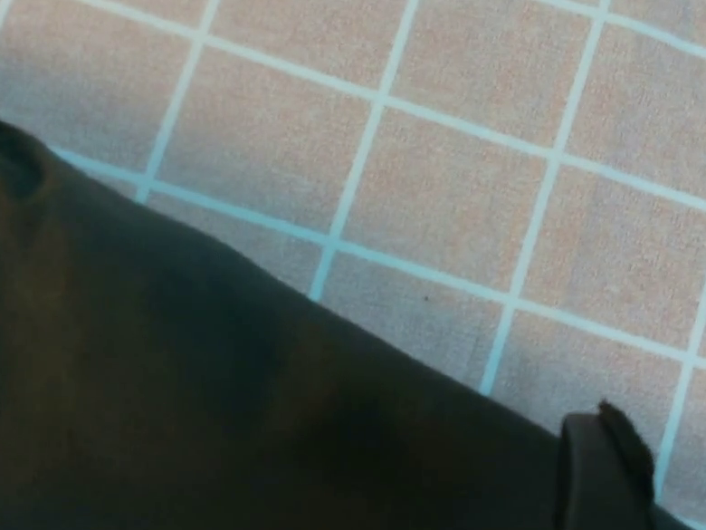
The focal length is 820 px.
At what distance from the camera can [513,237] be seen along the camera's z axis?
20.1 cm

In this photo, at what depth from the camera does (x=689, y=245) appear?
0.653 ft

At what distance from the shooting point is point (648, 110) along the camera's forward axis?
0.203 meters

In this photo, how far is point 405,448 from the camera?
0.593 feet

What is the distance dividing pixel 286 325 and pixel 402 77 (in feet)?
0.230

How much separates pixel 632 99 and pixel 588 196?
0.028 m

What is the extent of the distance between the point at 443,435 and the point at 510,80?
9.0 cm

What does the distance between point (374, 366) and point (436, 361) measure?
0.88 inches

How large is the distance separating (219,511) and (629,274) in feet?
0.364

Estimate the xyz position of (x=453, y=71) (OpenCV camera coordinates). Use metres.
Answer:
(0.025, -0.049, 0.206)

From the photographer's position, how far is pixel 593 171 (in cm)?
20.2

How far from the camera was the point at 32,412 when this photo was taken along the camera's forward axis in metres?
0.182

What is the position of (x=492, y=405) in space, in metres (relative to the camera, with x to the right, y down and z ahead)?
(0.031, 0.031, 0.181)

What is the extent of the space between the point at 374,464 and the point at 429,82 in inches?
3.71

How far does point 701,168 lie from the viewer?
20.1cm

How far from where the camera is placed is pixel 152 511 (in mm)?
180

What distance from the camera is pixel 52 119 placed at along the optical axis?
20.7cm

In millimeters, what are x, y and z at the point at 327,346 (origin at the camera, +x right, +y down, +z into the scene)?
(-6, 18, 183)
